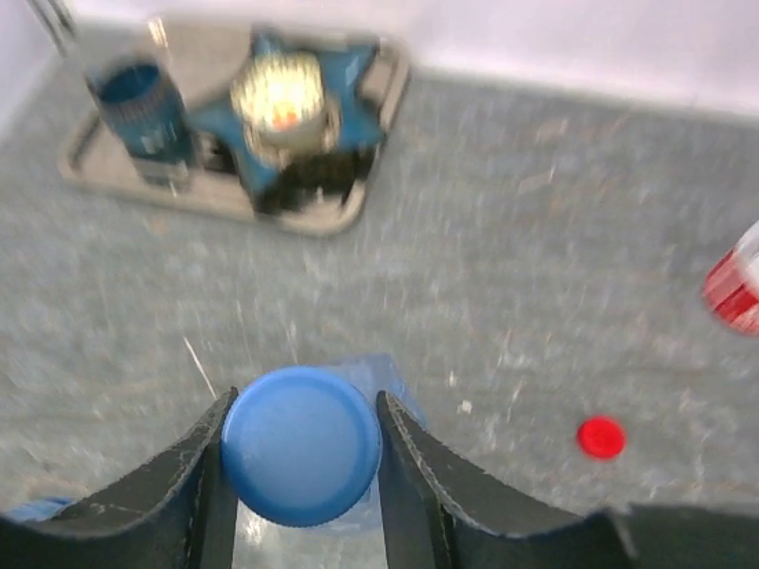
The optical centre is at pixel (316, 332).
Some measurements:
Prompt: What are the coordinates, in centimetres, of the blue-labelled bottle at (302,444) in a camera-centered frame with axes x forward, y left, z up?
Response: 11.3, 0.3, -2.4

Prompt: Report x, y, z in centimetres for the dark blue mug, relative to the camera, with axes x forward, y left, z up.
Response: 53.9, 17.7, 22.9

